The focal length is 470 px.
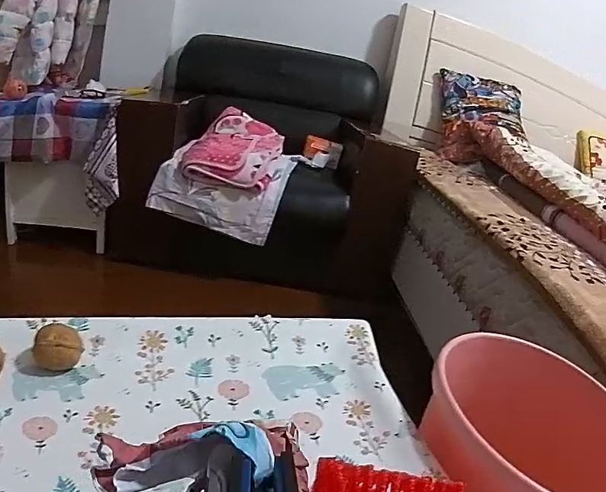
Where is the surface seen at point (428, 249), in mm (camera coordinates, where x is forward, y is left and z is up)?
(1308, -355, -2)

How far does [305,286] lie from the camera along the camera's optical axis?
1.529 metres

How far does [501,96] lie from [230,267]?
1.353 metres

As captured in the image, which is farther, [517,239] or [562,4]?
[562,4]

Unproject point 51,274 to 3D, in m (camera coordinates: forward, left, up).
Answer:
(1.351, 0.795, -0.060)

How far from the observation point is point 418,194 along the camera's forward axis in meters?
1.450

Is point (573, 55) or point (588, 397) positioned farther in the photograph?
point (573, 55)

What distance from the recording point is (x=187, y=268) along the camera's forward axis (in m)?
1.488

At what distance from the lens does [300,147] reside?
1.724 m

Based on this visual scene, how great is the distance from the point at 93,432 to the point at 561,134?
2324 mm

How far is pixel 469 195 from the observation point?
1.232 meters

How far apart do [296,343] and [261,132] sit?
1.302m

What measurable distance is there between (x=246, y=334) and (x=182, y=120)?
3.787ft

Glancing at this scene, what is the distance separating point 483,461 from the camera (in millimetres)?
264

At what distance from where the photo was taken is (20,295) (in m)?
1.214

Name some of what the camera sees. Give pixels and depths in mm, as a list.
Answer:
- crumpled wrapper [185, 456]: 125 mm

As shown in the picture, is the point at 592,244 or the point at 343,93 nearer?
the point at 592,244

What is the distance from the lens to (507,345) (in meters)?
0.423
